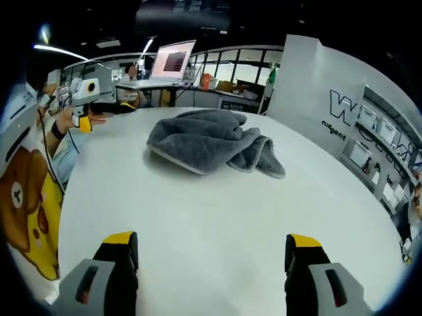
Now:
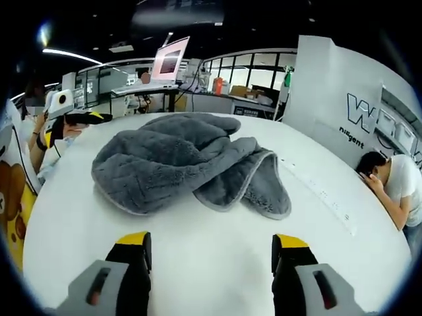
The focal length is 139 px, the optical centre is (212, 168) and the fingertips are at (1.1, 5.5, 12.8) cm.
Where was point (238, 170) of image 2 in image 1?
[251, 148]
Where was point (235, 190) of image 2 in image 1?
[252, 159]
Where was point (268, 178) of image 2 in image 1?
[269, 154]
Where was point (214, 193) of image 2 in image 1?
[240, 162]
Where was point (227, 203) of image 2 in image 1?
[248, 167]
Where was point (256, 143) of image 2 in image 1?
[259, 131]
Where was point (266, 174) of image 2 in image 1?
[267, 152]
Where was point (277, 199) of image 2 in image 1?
[277, 166]
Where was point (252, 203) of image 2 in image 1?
[262, 168]
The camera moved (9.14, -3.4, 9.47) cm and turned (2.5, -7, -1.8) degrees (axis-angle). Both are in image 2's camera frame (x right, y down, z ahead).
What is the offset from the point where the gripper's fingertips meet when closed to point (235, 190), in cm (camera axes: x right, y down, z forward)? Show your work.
Same point in image 1: (252, 159)
Lens distortion: small
Without the rotation = (252, 159) rotated by (-2.5, 7, 1.8) degrees = (271, 166)
Shift in x = 271 - 235 = 36 px
Pixels from centre = 271 - 212 = 59 px
Depth = (focal length · move right - pixels from centre · move ahead) / shift = (139 · 9.14 - 59 · 9.47) / 36 = (1270.46 - 558.73) / 36 = 711.73 / 36 = 19.8 cm
Right of the camera = (x - centre x) · depth / focal length = (235 - 212) · 19.8 / 139 = 3.3 cm
Down from the camera = (y - centre y) · depth / focal length = (190 - 168) · 19.8 / 139 = 3.1 cm
Offset = (right, down, depth) - fingertips = (3.3, 3.1, 19.8) - (1.1, 5.5, 12.8) = (2.2, -2.4, 7.0) cm
Is that point where the fingertips would close? no
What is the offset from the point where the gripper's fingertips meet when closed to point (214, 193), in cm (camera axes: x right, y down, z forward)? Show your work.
Same point in image 1: (240, 162)
Lens distortion: small
Without the rotation = (240, 162) rotated by (-2.5, 7, 1.8) degrees = (258, 169)
Shift in x = 258 - 214 = 44 px
Pixels from centre = 258 - 212 = 46 px
Depth = (focal length · move right - pixels from centre · move ahead) / shift = (139 · 9.14 - 46 · 9.47) / 44 = (1270.46 - 435.62) / 44 = 834.84 / 44 = 19.0 cm
Right of the camera = (x - centre x) · depth / focal length = (214 - 212) · 19.0 / 139 = 0.3 cm
Down from the camera = (y - centre y) · depth / focal length = (193 - 168) · 19.0 / 139 = 3.4 cm
Offset = (right, down, depth) - fingertips = (0.3, 3.4, 19.0) - (1.1, 5.5, 12.8) = (-0.8, -2.1, 6.2) cm
Is that point where the fingertips would close? no
